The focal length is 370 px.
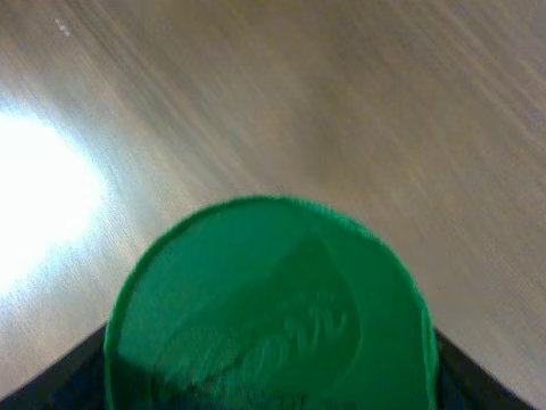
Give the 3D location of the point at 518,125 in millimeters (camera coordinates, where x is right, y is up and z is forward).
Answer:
(142, 46, 217)

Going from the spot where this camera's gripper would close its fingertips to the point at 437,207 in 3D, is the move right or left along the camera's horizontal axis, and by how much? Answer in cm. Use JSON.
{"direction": "right", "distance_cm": 10.1}

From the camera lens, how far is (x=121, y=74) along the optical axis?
0.886 feet

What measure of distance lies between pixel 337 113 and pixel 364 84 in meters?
0.025

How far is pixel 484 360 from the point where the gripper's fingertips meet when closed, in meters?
0.179

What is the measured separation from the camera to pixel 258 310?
0.229 ft

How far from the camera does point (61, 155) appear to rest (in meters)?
0.275

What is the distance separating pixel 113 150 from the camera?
0.875ft

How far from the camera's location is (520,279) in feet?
0.695

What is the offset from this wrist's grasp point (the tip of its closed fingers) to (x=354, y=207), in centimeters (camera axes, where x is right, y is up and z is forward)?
(5.4, 3.3, 13.7)

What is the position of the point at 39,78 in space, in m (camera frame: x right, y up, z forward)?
(-0.186, 0.101, 0.284)

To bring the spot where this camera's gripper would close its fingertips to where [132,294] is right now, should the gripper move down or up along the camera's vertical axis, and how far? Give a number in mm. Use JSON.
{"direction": "up", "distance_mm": 17}

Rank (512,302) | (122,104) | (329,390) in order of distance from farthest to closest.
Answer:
(122,104)
(512,302)
(329,390)

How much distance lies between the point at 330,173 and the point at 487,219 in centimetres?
9.4

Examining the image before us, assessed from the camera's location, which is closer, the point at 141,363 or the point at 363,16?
the point at 141,363

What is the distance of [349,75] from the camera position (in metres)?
0.238

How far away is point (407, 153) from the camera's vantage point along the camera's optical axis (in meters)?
0.228

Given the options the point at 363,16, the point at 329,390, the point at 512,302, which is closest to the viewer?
the point at 329,390

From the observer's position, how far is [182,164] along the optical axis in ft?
0.838

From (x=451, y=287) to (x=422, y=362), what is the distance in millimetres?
171

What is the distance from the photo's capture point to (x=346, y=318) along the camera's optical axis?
0.069 metres

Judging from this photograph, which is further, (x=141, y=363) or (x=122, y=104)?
(x=122, y=104)

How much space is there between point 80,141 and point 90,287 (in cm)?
10.9

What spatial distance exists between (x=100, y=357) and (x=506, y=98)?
245 mm

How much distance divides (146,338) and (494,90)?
0.774 ft

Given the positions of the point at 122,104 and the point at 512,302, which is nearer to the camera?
the point at 512,302

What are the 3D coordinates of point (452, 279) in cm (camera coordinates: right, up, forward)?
(10.4, -4.4, 21.8)
